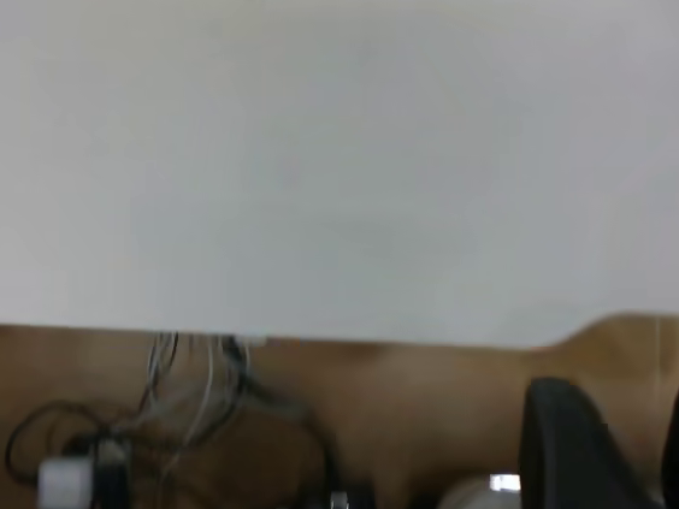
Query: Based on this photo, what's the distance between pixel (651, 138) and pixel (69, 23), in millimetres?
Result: 361 mm.
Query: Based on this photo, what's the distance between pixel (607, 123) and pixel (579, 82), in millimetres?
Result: 30 mm.
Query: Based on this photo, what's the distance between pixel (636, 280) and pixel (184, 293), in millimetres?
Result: 266 mm.
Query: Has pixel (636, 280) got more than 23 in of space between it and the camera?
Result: No.
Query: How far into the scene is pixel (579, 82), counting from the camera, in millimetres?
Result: 449 mm.
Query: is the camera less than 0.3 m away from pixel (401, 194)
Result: No.
